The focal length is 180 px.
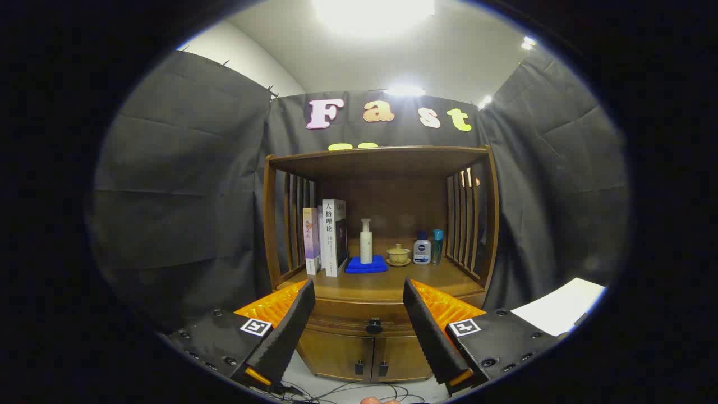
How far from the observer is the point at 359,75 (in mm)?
2076

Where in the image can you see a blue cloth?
(373, 267)

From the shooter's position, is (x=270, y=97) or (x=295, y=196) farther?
(x=270, y=97)

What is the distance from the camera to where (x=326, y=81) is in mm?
2194

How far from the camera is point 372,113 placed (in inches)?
51.41

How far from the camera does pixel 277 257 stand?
1.411 feet

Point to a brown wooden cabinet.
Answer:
(381, 291)

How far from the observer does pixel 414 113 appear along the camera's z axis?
1.312 meters

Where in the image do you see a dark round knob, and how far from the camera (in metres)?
[374,324], 0.318 metres

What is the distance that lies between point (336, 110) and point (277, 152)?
0.633 metres

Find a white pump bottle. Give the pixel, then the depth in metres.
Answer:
[366, 240], 0.625 metres

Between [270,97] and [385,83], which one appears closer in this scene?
[270,97]

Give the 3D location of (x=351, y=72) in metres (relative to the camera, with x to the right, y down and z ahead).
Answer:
(-0.173, -2.366, 2.008)

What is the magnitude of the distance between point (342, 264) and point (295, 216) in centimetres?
23.4

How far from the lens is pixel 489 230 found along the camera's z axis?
1.176 feet

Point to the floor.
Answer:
[348, 389]

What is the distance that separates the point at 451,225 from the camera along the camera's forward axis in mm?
641

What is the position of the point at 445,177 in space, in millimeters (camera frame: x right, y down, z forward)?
(320, -146, 656)

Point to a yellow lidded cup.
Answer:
[397, 256]

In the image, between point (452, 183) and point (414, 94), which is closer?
point (452, 183)

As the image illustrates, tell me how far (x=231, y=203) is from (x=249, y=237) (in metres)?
0.235

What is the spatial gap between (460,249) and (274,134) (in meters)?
1.375

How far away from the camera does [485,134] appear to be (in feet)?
4.183
